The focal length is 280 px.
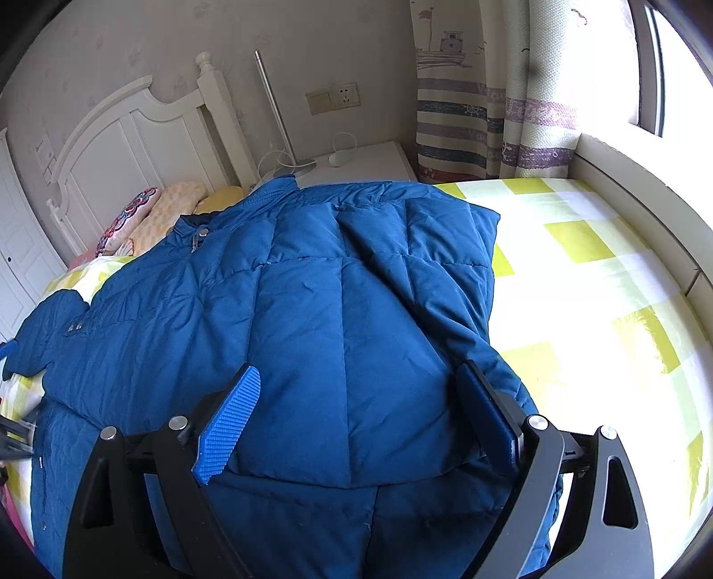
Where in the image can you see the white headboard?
(134, 138)

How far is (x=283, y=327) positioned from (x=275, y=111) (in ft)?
3.07

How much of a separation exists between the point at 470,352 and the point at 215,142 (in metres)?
1.10

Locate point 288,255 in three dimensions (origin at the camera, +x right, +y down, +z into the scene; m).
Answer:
(-0.046, -0.028, 0.178)

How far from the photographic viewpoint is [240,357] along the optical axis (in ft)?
0.43

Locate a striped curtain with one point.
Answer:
[481, 112]

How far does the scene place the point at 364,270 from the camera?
15.8cm

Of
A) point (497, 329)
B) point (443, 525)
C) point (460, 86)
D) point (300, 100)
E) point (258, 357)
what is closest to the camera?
point (443, 525)

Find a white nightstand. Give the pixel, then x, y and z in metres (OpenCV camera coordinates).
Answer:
(357, 165), at (-0.002, -0.403, 0.772)

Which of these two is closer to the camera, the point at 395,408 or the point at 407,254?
the point at 395,408

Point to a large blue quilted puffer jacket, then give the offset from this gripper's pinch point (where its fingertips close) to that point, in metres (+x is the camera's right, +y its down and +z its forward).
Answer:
(339, 312), offset (-0.011, -0.029, 0.011)

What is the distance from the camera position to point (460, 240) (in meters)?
0.16

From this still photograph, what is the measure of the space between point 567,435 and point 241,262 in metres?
0.21

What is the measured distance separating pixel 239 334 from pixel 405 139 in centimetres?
97.8

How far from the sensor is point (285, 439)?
101 millimetres

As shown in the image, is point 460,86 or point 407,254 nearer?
point 407,254

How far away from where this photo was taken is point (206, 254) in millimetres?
206

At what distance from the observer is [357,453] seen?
0.315 ft

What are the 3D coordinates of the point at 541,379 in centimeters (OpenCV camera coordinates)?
(11.5, 5.2, 13.9)

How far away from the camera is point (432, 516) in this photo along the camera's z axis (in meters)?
0.08

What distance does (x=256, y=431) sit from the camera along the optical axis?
0.341ft
